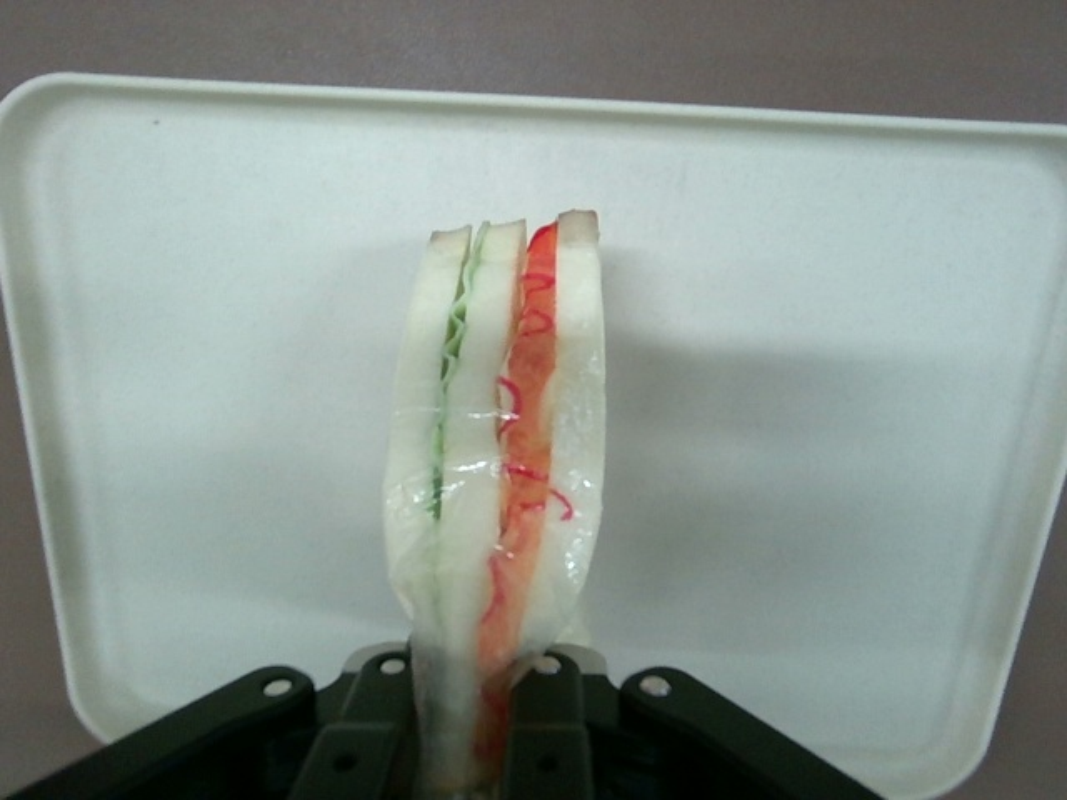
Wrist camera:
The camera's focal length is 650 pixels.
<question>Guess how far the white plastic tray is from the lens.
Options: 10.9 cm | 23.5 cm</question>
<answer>23.5 cm</answer>
